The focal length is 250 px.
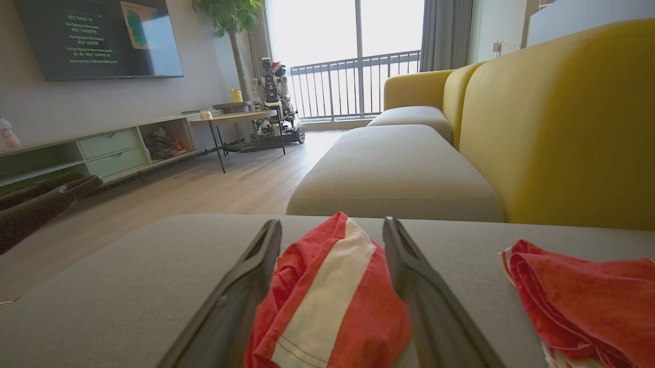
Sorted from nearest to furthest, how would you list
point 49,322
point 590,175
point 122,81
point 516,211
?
point 49,322 → point 590,175 → point 516,211 → point 122,81

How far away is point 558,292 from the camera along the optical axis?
0.690 ft

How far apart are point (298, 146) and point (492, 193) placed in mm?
2263

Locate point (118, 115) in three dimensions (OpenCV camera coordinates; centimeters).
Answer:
(-167.8, -54.9, 199.0)

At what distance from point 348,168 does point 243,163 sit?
5.774 ft

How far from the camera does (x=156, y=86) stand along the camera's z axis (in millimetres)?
2264

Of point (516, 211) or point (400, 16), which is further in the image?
point (400, 16)

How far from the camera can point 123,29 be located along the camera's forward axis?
6.260 ft

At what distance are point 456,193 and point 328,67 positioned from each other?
3181 mm

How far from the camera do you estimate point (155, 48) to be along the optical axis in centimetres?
214.9

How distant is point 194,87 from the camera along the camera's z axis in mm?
2611

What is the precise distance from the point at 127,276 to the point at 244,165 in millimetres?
1963

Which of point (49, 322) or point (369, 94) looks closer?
point (49, 322)

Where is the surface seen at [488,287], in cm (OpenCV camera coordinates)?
(17.2, 11.2, 27.0)

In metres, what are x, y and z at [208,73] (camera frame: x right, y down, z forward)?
(-1.308, -1.213, 2.770)

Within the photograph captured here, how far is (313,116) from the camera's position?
144.19 inches

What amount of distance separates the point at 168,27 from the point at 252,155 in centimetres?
136.1

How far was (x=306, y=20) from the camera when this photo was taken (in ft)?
10.73

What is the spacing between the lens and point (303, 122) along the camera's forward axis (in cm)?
362.3

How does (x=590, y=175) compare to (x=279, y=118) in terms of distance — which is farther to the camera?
(x=279, y=118)

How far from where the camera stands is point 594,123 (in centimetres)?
38.5

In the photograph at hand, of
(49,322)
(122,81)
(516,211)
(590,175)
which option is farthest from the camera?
(122,81)

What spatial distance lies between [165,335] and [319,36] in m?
3.68
